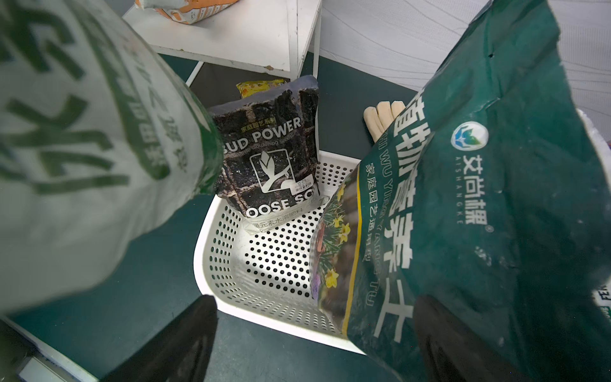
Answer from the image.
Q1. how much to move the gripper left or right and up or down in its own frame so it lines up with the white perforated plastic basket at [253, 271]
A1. The alignment correction needed for the white perforated plastic basket at [253, 271] in gripper coordinates is 0.100 m left and 0.193 m down.

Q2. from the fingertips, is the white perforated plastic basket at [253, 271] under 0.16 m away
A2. no

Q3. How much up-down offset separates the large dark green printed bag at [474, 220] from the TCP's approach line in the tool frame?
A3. The gripper's vertical error to the large dark green printed bag, expressed in its own frame, is 0.024 m up.

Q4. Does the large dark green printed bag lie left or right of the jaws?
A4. With the gripper as reference, the large dark green printed bag sits to the right.

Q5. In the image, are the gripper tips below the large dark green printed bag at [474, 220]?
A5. Yes.

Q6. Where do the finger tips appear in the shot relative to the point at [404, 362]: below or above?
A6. The finger tips appear above the point at [404, 362] in the shot.

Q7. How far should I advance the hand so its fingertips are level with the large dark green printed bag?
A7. Measured along the approach axis, the fingertips are short of the large dark green printed bag by 0.029 m.

